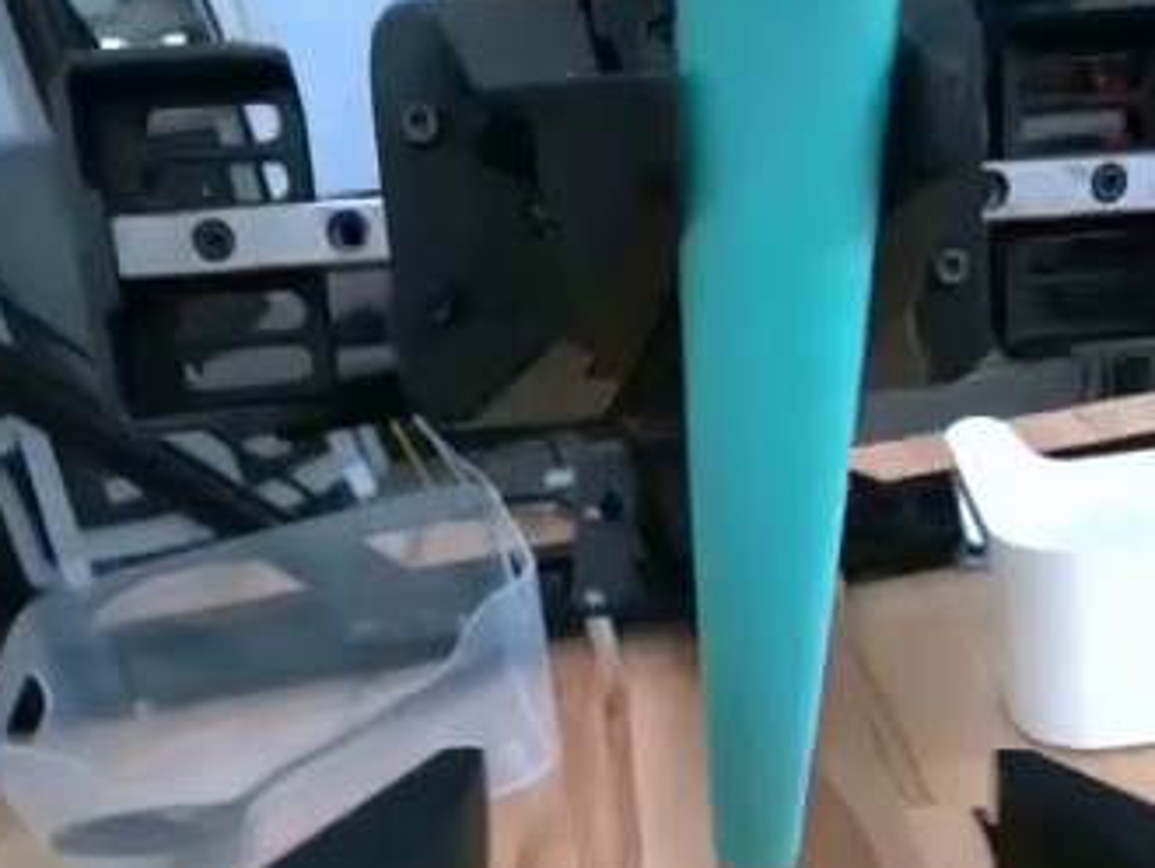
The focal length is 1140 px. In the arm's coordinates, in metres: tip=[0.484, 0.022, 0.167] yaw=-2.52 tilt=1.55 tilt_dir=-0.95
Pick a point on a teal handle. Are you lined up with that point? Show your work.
Teal handle: at (782, 22)
Spot straight below the gripper: below the picture
Offset right in the picture ≈ 0.011 m
Offset up in the picture ≈ 0.009 m
Picture right, in the arm's axes = (cos(yaw), sin(yaw)) = (cos(-2.52), sin(-2.52)) = (-0.813, -0.582)
Picture up, in the arm's axes = (-sin(yaw), cos(yaw)) = (0.582, -0.813)
Move = offset right * picture right + offset up * picture up = 0.011 * (-0.813, -0.582) + 0.009 * (0.582, -0.813) = (-0.004, -0.014) m
New position = tip + move = (0.484, 0.022) + (-0.004, -0.014) = (0.480, 0.008) m
Length of the move = sqrt((-0.004)^2 + (-0.014)^2) = 0.015 m
Lined up (within 0.02 m)? 0.015 < 0.02, so yes
